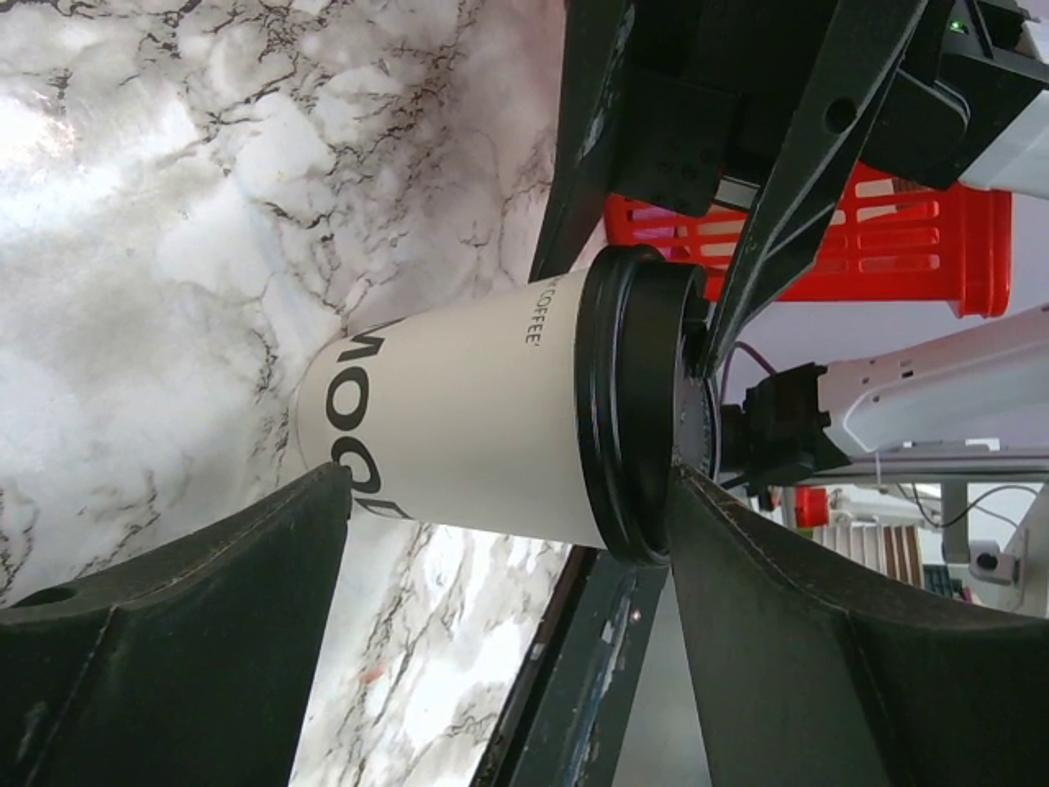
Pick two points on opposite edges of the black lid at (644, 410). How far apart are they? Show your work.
Actual size ≈ 8.2 cm
Endpoints: (637, 246), (652, 564)
Size in pixels = √((652 - 637)² + (564 - 246)²) = 318 px
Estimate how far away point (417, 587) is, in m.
0.26
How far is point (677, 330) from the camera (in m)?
0.15
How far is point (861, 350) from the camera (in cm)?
79.9
